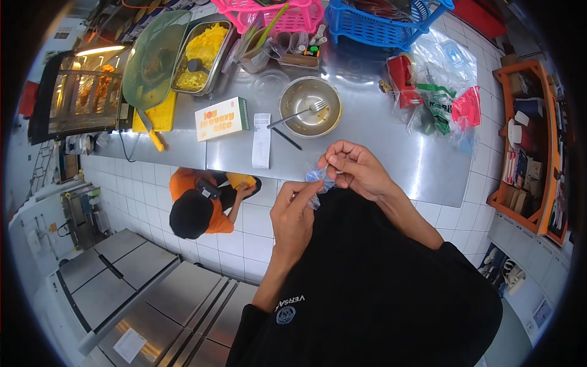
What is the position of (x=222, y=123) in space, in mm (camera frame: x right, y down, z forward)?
(-223, -205, 538)

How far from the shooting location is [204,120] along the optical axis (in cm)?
54.8

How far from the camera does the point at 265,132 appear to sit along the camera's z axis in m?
0.576

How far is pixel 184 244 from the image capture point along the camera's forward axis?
1.909 metres

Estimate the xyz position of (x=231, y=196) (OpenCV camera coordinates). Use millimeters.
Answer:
(-378, 52, 1120)

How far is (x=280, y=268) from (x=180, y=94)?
0.747 metres

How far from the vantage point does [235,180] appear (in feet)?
3.654

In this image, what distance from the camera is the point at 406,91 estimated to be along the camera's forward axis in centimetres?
40.8

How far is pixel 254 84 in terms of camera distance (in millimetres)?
552

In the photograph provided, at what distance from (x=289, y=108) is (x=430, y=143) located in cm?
48.4

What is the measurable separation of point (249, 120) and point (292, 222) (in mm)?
438

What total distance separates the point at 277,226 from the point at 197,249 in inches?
80.72

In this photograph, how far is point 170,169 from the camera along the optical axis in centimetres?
182.9

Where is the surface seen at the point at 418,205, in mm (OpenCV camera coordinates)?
(1024, 138, 1272)

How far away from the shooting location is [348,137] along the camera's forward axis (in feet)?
1.823

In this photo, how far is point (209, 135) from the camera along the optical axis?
55.5 centimetres

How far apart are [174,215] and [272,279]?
571mm

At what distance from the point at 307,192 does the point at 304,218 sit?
0.139 ft
